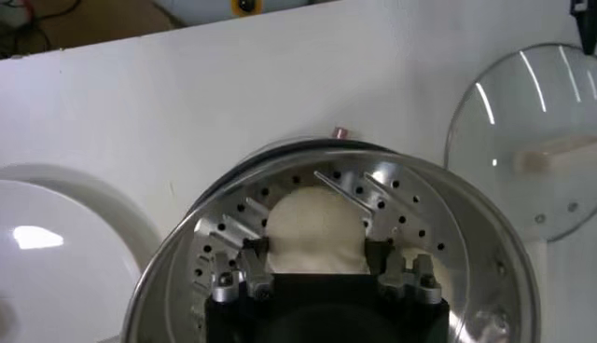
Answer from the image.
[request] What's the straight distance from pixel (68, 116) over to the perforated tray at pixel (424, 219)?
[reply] 41.5 cm
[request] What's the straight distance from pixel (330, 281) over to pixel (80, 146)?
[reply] 36.5 cm
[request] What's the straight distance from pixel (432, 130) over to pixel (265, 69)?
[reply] 23.9 cm
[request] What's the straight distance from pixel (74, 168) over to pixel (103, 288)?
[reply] 15.8 cm
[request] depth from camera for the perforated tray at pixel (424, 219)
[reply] 27.7 cm
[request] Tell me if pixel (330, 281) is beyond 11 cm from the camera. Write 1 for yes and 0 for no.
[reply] 1
